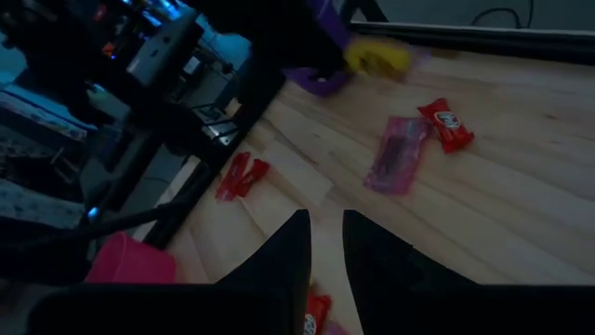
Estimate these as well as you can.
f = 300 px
Q: How far does the camera sit from pixel (423, 104)? Give it in centimetres. No need to be exact. Return JSON.
A: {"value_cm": 41}
Q: Is distance camera to pixel (434, 133) smaller than 30 centimetres? Return JSON.
A: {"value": false}
Q: Pixel (575, 207) — depth? Give it in centimetres. No need to be exact. Return JSON.
A: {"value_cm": 26}
